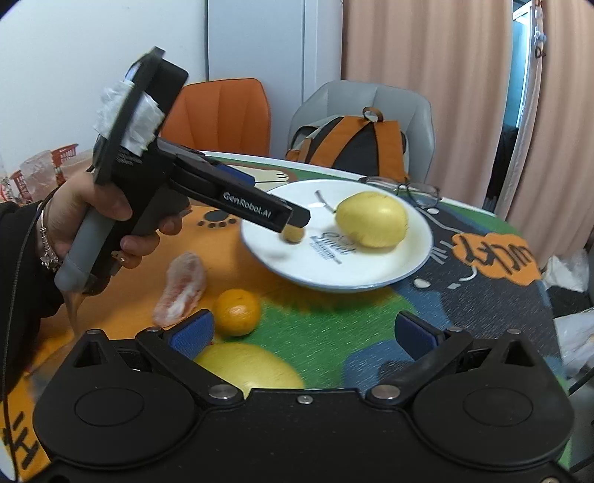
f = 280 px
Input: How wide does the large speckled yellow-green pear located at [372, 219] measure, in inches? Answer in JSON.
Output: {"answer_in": 3.1}
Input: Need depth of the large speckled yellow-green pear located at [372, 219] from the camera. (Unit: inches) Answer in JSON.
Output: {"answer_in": 10.6}
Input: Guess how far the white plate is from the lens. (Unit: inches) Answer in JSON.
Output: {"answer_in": 11.3}
